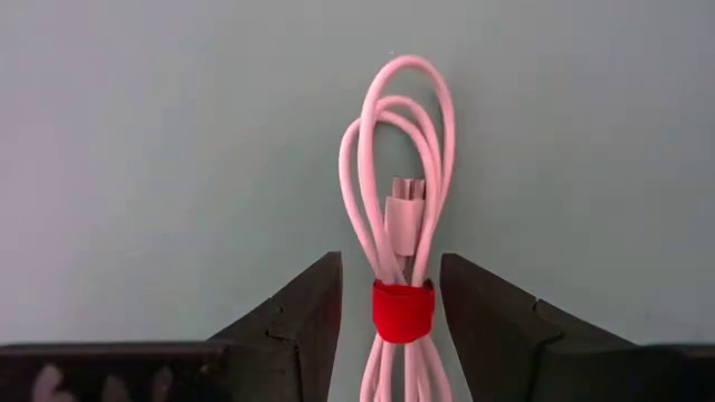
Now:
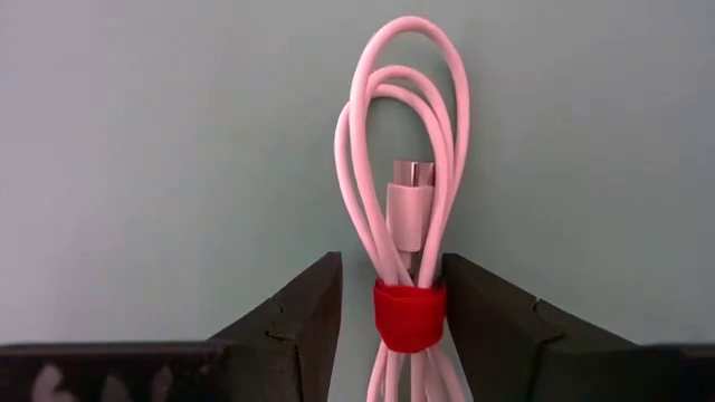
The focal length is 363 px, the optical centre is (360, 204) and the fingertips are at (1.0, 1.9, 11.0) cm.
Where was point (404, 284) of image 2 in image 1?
[400, 283]
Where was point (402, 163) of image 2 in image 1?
[400, 180]
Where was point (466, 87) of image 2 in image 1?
[453, 117]
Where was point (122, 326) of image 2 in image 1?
[130, 324]
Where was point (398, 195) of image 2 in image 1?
[395, 207]
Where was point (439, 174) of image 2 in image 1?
[429, 189]
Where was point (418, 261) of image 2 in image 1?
[411, 264]
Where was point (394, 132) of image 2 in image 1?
[389, 151]
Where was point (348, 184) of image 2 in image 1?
[350, 195]
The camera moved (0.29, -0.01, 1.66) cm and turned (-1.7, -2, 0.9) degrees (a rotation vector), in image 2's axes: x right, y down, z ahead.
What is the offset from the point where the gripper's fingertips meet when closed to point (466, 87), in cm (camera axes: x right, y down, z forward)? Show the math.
Same point in image 1: (453, 117)
Lens distortion: small
Without the rotation = (453, 117) rotated by (1.7, 2, -0.9) degrees = (466, 103)
Parallax in y = 103 - 87 = 16 px
Pixels from centre = 103 - 204 = -101 px
Depth = (focal length · move down - pixels from centre · move ahead) / parallax = (363 · (-0.01) - (-101) · 1.66) / 16 = (-3.63 - (-167.66)) / 16 = 164.03 / 16 = 10.3 cm
Right of the camera = (x - centre x) · depth / focal length = (466 - 360) · 10.3 / 363 = 3.0 cm
Down from the camera = (y - centre y) · depth / focal length = (87 - 204) · 10.3 / 363 = -3.3 cm
Offset = (right, down, depth) - fingertips = (3.0, -3.3, 10.3) - (1.0, 1.9, 11.0) = (2.0, -5.2, -0.7) cm
Is that point where the fingertips would close? no
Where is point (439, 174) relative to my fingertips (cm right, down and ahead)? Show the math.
Same point in image 1: (429, 189)
Lens distortion: small
Without the rotation = (429, 189) rotated by (1.7, 2, -0.9) degrees = (442, 177)
Parallax in x = 442 - 439 = 3 px, too small to triangulate
Depth ≈ 10.3 cm
Right of the camera = (x - centre x) · depth / focal length = (439 - 360) · 10.3 / 363 = 2.2 cm
Down from the camera = (y - centre y) · depth / focal length = (174 - 204) · 10.3 / 363 = -0.9 cm
Offset = (right, down, depth) - fingertips = (2.2, -0.9, 10.3) - (1.0, 1.9, 11.0) = (1.2, -2.8, -0.7) cm
Is that point where the fingertips would close? no
